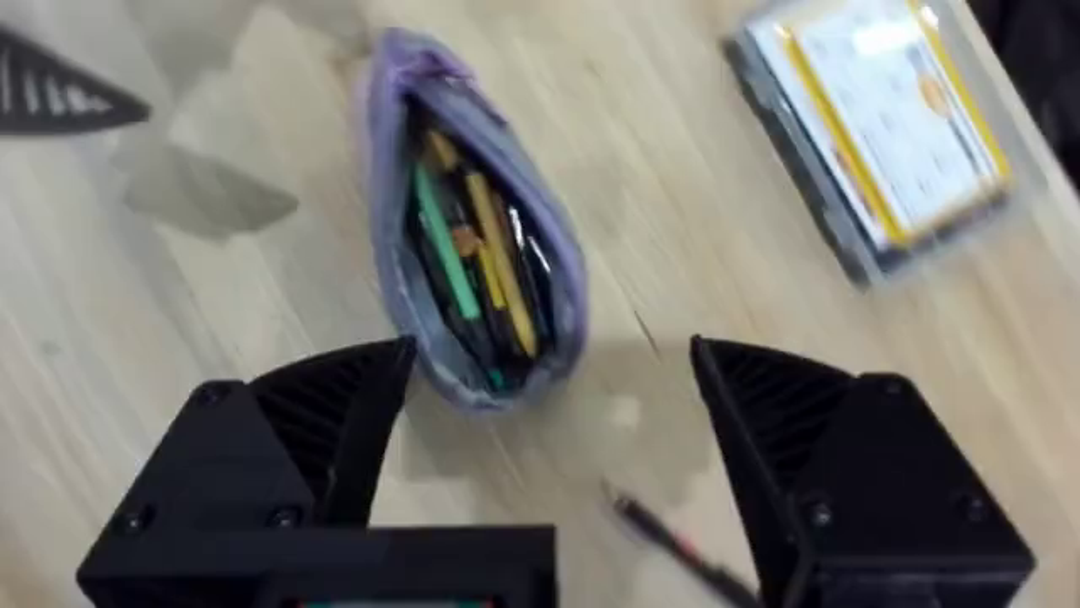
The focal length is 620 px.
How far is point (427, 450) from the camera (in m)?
0.381
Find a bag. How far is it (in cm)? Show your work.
Position in the image: (422, 78)
Edges: (378, 268), (532, 167)
Apparent size = √((532 - 378)² + (268 - 167)²) = 184 px
Actual size ≈ 8.8 cm
Distance from the camera = focal length · actual size / apparent size = 620 · 8.8 / 184 = 29.7 cm
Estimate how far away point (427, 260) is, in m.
0.346
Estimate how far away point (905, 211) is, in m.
0.378
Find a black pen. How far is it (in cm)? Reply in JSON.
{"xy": [714, 575], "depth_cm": 38.5}
